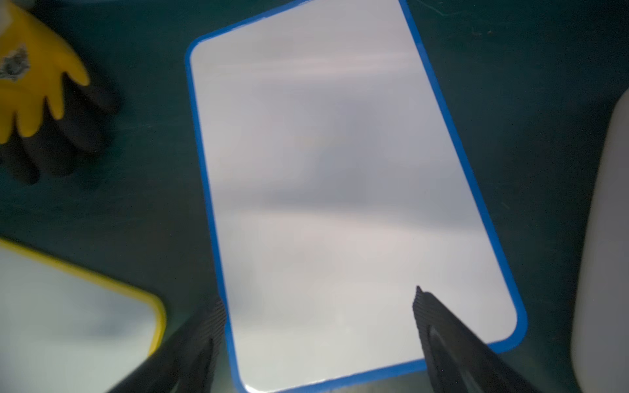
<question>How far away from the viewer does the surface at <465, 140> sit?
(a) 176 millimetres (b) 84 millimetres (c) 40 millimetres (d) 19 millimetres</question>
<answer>(a) 176 millimetres</answer>
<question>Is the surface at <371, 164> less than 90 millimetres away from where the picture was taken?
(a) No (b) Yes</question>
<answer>(a) No</answer>
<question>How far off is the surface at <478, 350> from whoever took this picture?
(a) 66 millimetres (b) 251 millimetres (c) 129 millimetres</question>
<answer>(a) 66 millimetres</answer>
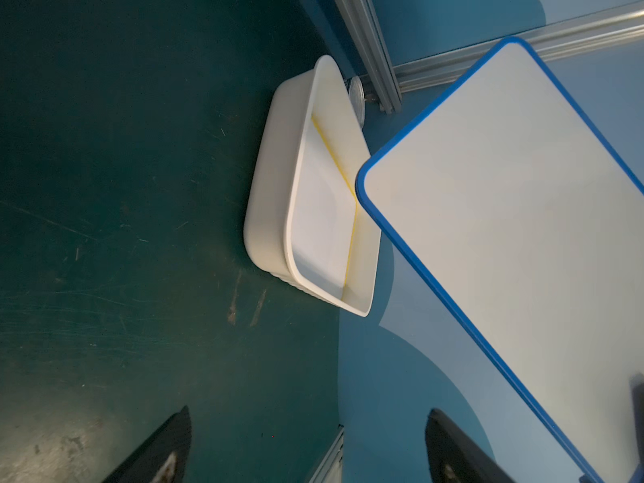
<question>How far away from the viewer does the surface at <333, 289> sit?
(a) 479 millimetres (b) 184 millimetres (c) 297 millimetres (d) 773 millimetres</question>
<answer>(a) 479 millimetres</answer>
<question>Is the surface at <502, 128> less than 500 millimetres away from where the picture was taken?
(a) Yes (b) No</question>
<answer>(a) Yes</answer>
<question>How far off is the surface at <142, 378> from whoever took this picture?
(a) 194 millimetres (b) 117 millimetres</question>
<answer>(a) 194 millimetres</answer>
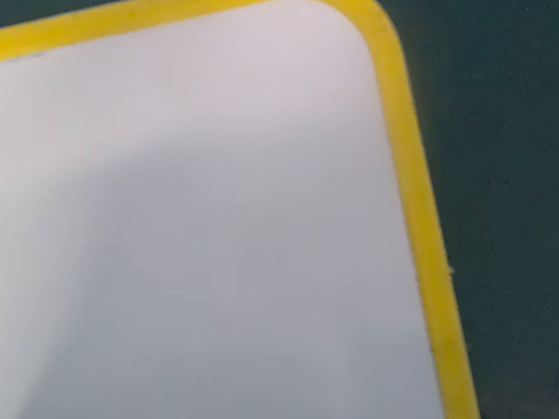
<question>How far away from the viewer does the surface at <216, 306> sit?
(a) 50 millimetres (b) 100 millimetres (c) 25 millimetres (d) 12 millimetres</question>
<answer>(b) 100 millimetres</answer>
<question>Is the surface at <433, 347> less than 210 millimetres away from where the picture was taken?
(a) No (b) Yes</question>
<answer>(b) Yes</answer>
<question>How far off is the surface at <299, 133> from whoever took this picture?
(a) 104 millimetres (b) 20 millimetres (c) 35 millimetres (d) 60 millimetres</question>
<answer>(a) 104 millimetres</answer>
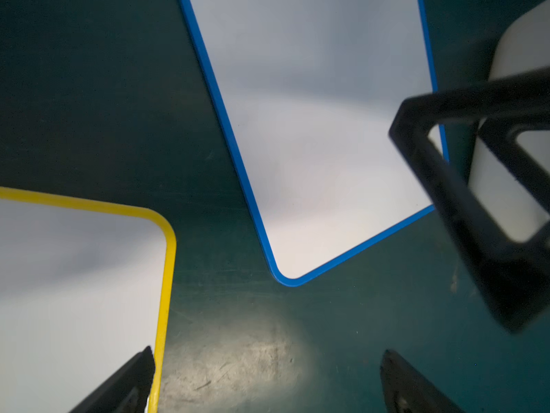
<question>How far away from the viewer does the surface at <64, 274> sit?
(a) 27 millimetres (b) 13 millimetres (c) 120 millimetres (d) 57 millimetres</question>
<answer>(c) 120 millimetres</answer>
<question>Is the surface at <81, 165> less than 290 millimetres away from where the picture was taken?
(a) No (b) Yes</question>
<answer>(b) Yes</answer>
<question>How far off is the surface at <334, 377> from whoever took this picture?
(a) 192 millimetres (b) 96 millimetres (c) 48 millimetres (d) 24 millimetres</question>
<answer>(a) 192 millimetres</answer>
